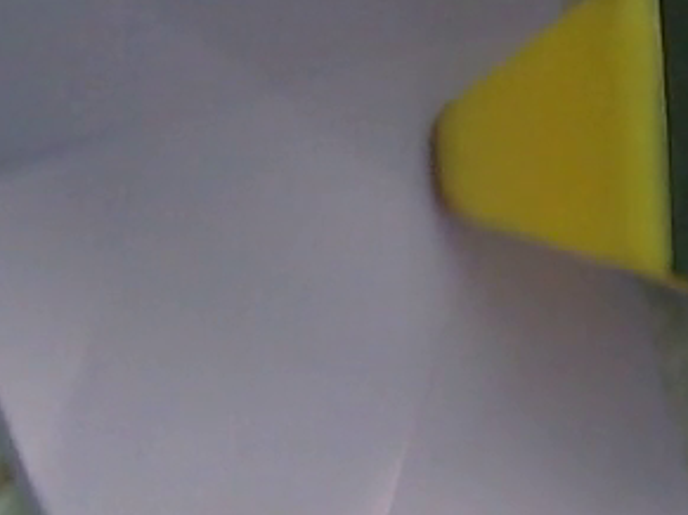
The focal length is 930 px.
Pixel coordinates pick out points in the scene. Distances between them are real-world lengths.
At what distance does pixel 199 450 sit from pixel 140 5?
0.053 meters

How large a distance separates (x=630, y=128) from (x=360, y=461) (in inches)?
2.24

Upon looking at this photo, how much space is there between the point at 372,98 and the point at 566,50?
0.030 m

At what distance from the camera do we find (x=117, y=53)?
0.376 feet

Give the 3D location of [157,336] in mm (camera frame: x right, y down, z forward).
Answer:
(-22, 10, 114)

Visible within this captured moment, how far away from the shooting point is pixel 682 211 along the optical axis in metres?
0.101

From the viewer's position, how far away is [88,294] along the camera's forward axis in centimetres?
11.1

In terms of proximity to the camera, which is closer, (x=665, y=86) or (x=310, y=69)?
(x=665, y=86)

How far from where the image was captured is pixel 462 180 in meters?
0.128

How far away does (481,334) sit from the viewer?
0.137 m

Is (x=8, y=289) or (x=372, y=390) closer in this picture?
(x=8, y=289)

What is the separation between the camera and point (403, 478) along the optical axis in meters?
0.129

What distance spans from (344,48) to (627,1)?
41mm

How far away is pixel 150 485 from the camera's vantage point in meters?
0.112

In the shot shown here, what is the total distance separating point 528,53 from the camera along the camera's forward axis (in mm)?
116

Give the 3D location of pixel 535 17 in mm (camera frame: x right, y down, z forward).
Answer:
(30, -37, 146)

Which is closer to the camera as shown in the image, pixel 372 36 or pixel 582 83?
pixel 582 83

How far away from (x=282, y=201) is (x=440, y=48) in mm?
34

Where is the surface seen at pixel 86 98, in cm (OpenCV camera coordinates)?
(-2.8, -1.8, 11.3)

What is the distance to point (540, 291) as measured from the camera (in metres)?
0.143

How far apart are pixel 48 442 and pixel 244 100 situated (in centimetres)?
4.7
